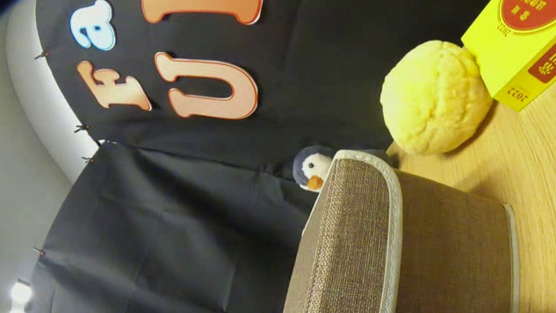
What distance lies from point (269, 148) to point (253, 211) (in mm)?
281

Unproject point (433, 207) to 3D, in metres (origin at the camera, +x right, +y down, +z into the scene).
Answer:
(0.108, 0.037, 0.178)

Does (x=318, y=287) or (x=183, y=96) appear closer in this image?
(x=318, y=287)

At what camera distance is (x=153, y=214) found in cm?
110.2

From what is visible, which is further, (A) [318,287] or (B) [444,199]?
(B) [444,199]

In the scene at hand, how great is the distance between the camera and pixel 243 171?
1142mm

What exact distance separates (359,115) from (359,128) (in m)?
0.056

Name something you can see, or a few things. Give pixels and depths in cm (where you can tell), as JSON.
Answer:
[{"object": "storage box", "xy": [454, 274], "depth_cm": 14.5}, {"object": "yellow carton", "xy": [547, 20]}, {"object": "yellow bun-shaped toy", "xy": [437, 96], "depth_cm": 26.4}, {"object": "small penguin toy", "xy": [314, 168], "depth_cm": 52.9}]

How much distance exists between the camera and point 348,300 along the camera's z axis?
0.117 m

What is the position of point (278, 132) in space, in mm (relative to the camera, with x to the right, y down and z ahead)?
(1, -85, 880)

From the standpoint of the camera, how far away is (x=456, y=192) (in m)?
0.189

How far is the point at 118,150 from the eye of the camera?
1.315 metres

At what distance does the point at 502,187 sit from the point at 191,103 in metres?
0.847

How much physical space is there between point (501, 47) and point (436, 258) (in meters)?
0.264

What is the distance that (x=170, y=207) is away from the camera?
111.8 centimetres

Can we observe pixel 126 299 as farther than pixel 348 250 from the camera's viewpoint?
Yes

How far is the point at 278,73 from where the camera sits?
2.204 feet

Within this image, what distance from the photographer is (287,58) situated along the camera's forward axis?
623 mm
